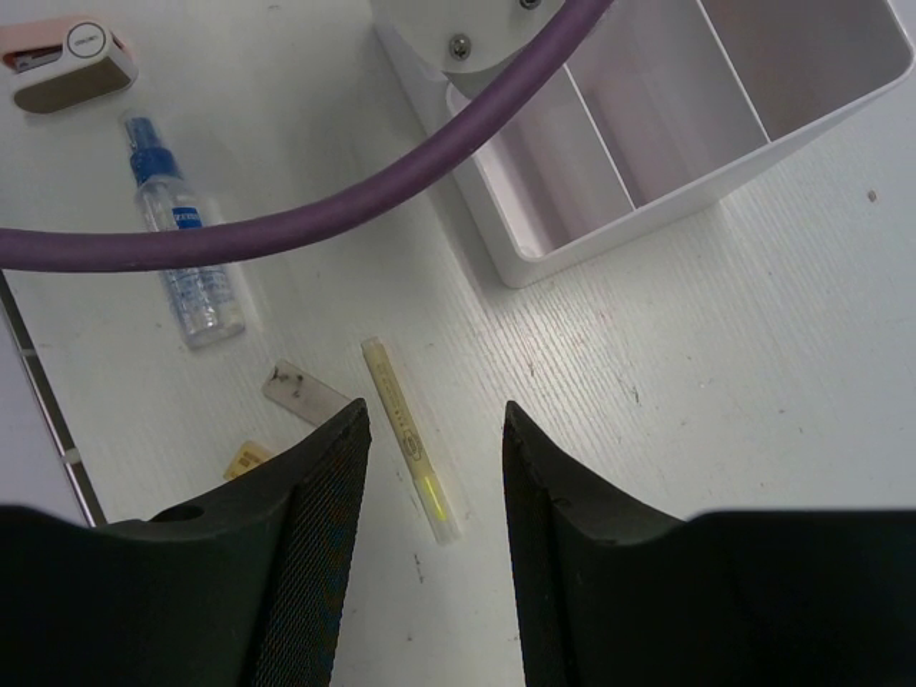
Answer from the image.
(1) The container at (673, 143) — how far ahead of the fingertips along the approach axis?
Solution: 16.9 cm
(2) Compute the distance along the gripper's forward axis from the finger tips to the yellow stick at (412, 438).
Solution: 7.4 cm
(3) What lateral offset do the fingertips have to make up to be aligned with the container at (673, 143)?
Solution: 11.0 cm right
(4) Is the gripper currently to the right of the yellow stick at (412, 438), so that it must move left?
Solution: Yes
